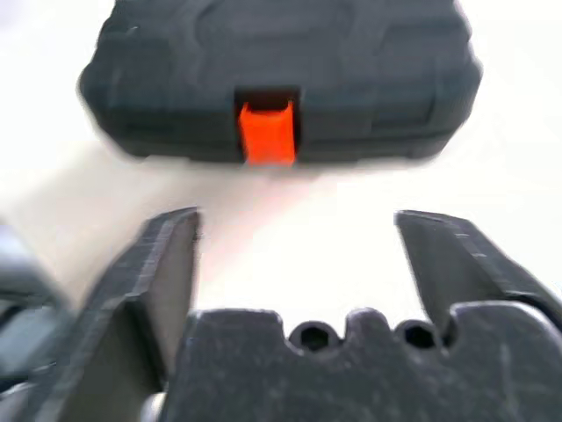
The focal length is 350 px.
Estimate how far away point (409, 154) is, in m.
0.195
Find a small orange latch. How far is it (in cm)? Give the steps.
Position in the image: (268, 134)
Edge pixels: (266, 111), (268, 164)
Apparent span = √((268 − 266)² + (164 − 111)²) = 53 px
True span ≈ 2.8 cm
Depth = focal length × true span / apparent span = 350 × 2.8 / 53 = 18.5 cm
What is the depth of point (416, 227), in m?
0.095
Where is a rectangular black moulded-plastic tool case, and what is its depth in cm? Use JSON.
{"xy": [378, 76], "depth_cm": 16.7}
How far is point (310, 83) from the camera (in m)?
0.168
